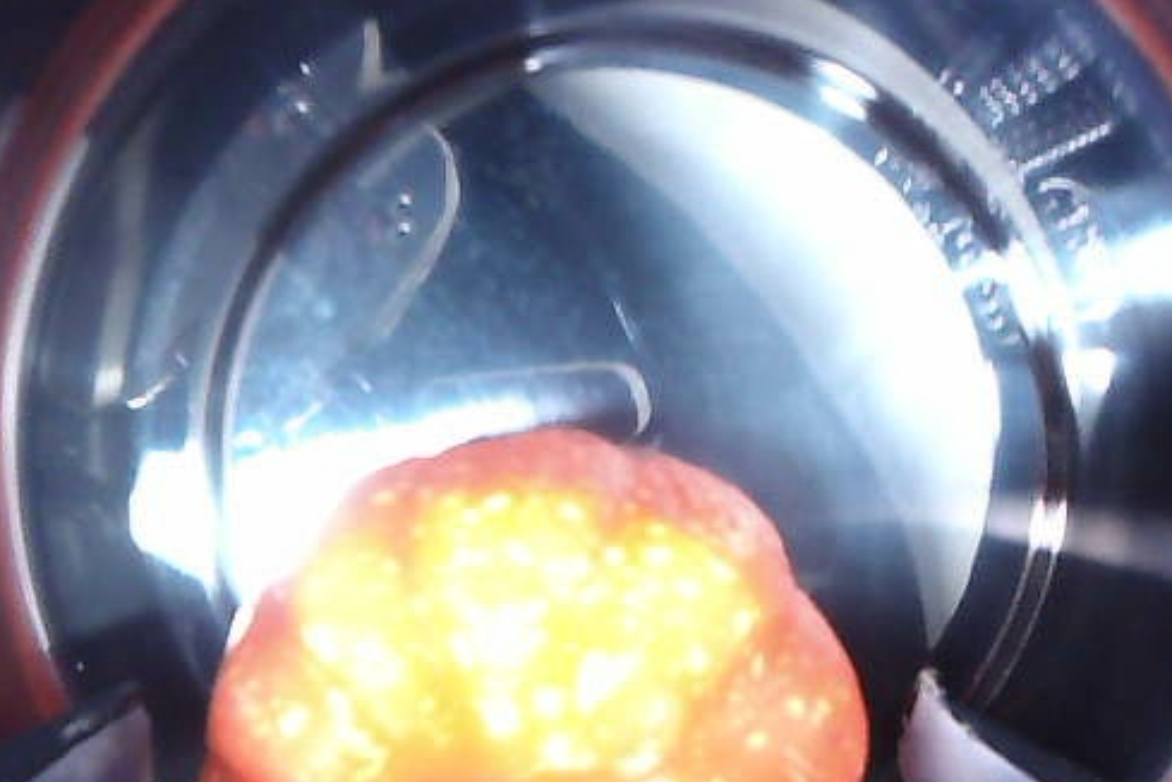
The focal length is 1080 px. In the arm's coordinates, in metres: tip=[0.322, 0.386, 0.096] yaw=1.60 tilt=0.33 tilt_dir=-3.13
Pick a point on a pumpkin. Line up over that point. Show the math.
Pumpkin: pixel (535, 759)
Going straight down, the gripper lands at: (528, 714)
Error right in the image ≈ 0.000 m
Error up in the image ≈ 0.003 m
Image right, in the arm's axes = (cos(yaw), sin(yaw)) = (cos(1.60), sin(1.60)) = (-0.029, 1.000)
Image up, in the arm's axes = (-sin(yaw), cos(yaw)) = (-1.000, -0.029)
Move = error right × image right + error up × image up = 0.000 × (-0.029, 1.000) + 0.003 × (-1.000, -0.029) = (-0.003, 0.000) m
New position = tip + move = (0.322, 0.386) + (-0.003, 0.000) = (0.319, 0.386) m
Distance to move = √((-0.003)² + 0.000²) = 0.003 m
Lined up to begin with (within 0.02 m)? 0.003 < 0.02, so yes
